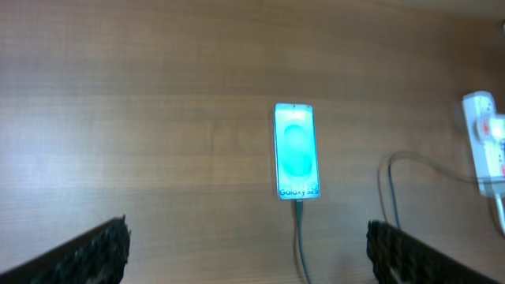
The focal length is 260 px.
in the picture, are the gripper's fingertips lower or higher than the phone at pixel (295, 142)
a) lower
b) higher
a) lower
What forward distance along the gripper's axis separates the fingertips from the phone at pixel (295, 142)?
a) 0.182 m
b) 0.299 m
b) 0.299 m
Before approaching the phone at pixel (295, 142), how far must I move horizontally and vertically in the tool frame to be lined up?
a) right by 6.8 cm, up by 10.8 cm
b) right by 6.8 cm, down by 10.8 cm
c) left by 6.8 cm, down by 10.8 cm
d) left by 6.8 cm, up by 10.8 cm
b) right by 6.8 cm, down by 10.8 cm
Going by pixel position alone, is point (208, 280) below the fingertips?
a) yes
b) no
a) yes
